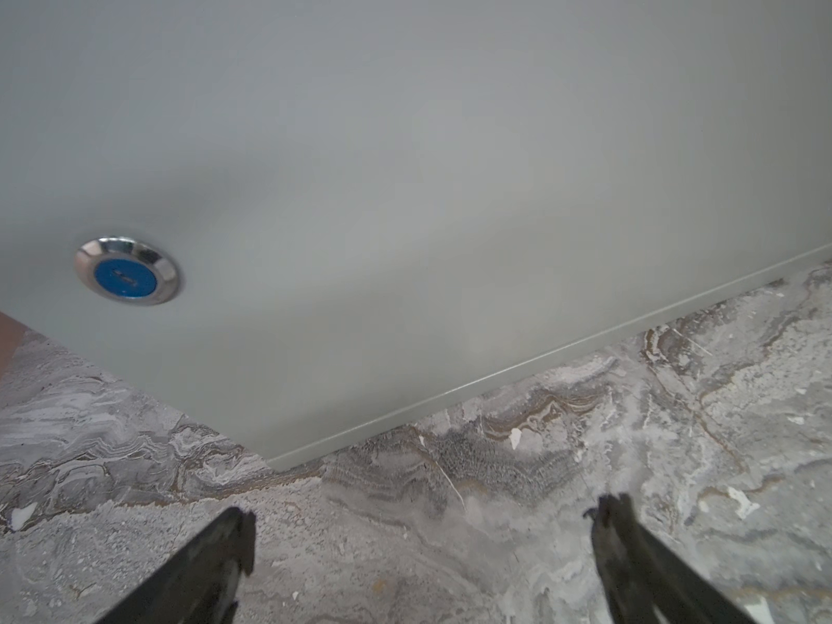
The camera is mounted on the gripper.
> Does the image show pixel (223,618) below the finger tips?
Yes.
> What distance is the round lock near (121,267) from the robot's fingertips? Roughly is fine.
The fingertips are 0.11 m from the round lock near (121,267).
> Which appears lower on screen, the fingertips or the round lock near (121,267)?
The fingertips are lower in the shot.
